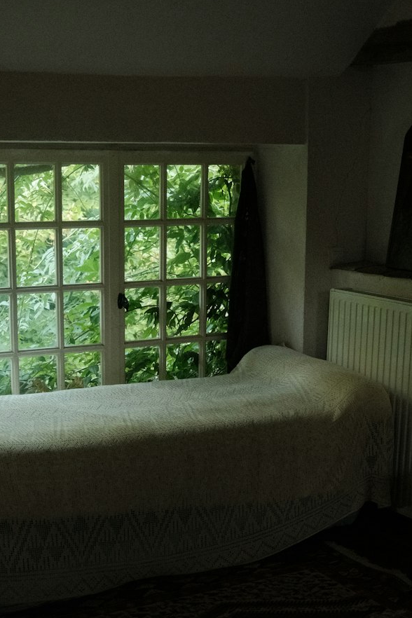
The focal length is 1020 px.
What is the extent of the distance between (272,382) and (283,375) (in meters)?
0.07

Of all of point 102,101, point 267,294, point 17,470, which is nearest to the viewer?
point 17,470

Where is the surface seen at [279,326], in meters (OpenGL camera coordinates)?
(0.38, -0.09, -5.36)

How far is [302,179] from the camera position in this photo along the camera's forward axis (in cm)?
509

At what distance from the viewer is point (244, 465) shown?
4.17m

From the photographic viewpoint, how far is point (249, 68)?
483cm

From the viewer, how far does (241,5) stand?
436 cm

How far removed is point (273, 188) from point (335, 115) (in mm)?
478

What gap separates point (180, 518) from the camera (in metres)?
4.05

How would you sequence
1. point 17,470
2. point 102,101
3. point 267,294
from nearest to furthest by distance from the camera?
point 17,470
point 102,101
point 267,294

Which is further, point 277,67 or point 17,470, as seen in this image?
point 277,67

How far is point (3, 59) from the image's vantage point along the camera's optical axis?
423 cm

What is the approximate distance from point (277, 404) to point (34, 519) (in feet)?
4.05

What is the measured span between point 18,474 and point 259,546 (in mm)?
1131

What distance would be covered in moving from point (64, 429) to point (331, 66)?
2202 mm

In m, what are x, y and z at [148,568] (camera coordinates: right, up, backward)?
(-0.23, -1.04, -4.01)

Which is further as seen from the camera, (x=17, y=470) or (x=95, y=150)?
(x=95, y=150)

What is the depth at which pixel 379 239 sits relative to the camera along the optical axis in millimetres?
5238

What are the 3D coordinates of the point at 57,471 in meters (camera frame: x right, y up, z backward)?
(-0.56, -0.61, -3.80)

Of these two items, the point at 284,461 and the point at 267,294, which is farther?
the point at 267,294

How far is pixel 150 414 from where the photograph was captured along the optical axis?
4255 mm

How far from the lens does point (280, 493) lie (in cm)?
427

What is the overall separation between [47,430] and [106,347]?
110cm
